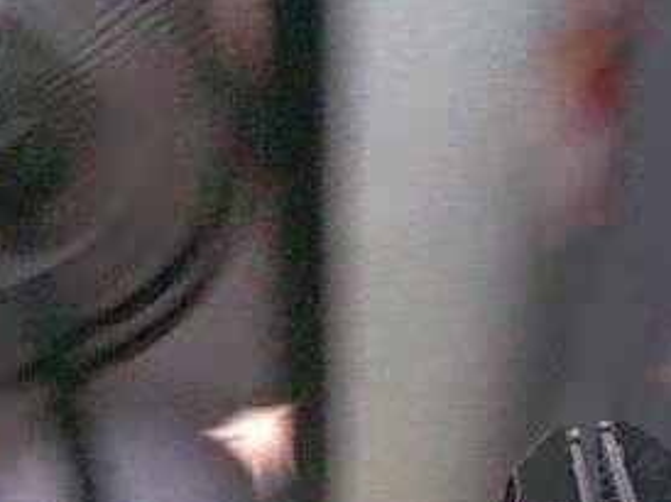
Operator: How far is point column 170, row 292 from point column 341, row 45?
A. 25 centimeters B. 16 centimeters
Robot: A. 25 centimeters
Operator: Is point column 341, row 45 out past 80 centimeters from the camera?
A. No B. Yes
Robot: A. No
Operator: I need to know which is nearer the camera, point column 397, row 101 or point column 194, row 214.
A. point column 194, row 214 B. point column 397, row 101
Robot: B. point column 397, row 101
